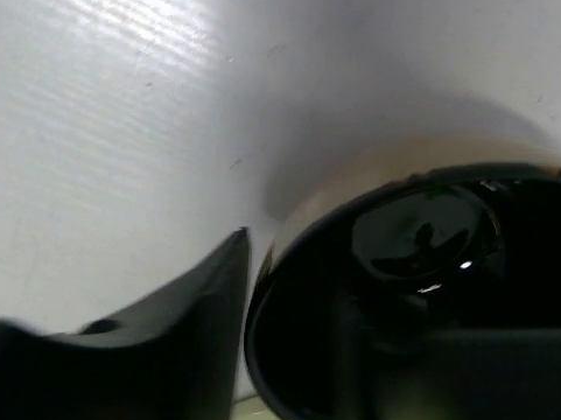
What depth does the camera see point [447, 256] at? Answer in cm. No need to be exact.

16

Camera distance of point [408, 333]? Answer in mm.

72

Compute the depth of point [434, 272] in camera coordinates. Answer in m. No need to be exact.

0.16

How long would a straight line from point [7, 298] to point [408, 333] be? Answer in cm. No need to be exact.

19

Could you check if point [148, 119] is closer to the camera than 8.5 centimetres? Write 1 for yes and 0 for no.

0

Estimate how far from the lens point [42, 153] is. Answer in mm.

157

